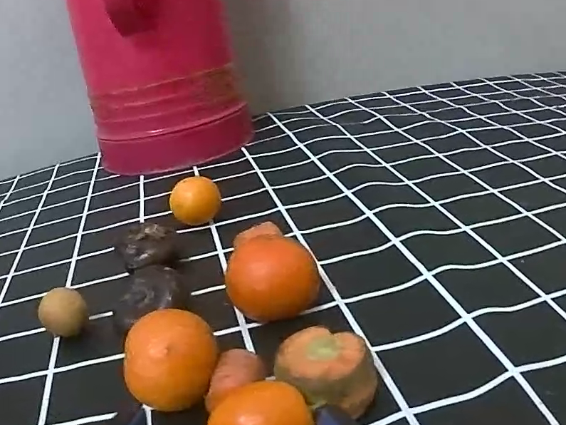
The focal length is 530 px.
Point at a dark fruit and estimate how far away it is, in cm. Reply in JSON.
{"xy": [154, 287], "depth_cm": 23.9}
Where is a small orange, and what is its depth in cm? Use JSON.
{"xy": [170, 346], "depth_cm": 18.6}
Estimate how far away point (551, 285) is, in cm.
22.6
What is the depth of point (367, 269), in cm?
26.7
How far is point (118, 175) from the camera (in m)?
0.474
